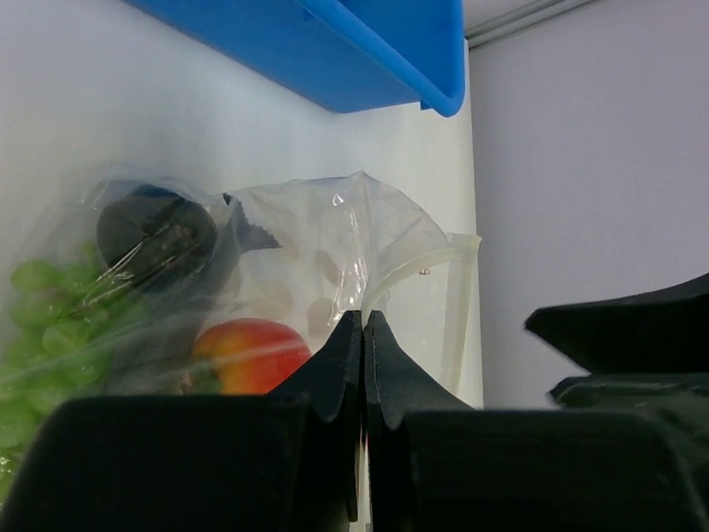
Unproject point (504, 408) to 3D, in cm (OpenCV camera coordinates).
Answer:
(1.1, 1.1, 3.4)

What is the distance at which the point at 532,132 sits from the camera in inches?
28.62

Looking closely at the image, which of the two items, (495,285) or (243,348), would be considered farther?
(495,285)

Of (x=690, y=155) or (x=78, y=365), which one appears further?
(x=690, y=155)

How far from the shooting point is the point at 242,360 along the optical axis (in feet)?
0.777

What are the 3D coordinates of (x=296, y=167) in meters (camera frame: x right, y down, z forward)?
(-0.059, -0.092, 0.402)

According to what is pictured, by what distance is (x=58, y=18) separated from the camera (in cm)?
25.4

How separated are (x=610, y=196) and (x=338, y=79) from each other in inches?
19.39

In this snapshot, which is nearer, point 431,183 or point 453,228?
point 431,183

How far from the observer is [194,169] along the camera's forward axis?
0.318 m

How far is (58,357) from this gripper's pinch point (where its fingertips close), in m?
0.179

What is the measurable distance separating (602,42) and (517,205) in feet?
0.919

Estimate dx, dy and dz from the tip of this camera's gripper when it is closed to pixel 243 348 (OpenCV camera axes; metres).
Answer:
(-0.066, 0.027, 0.092)

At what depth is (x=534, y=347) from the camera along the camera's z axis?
0.698 meters

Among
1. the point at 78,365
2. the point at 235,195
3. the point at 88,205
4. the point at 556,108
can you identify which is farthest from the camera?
the point at 556,108

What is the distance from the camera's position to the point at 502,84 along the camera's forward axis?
765 millimetres

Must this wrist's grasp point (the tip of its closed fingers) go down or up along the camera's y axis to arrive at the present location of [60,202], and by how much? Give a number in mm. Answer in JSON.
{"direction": "up", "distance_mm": 56}

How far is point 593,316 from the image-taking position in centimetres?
20.9

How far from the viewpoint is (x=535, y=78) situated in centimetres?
73.1

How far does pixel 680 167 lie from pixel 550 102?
0.726ft

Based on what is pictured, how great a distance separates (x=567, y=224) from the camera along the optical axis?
682 millimetres

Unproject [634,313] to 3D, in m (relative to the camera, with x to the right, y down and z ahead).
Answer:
(0.131, 0.022, 0.205)

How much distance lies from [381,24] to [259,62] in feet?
0.548

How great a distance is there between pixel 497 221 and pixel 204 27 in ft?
1.883

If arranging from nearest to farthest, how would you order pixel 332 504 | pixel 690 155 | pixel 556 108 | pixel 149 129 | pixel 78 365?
1. pixel 332 504
2. pixel 78 365
3. pixel 149 129
4. pixel 690 155
5. pixel 556 108

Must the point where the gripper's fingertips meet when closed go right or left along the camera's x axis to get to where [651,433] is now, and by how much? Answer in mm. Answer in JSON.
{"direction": "right", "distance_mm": 21}

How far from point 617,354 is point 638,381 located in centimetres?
6.4
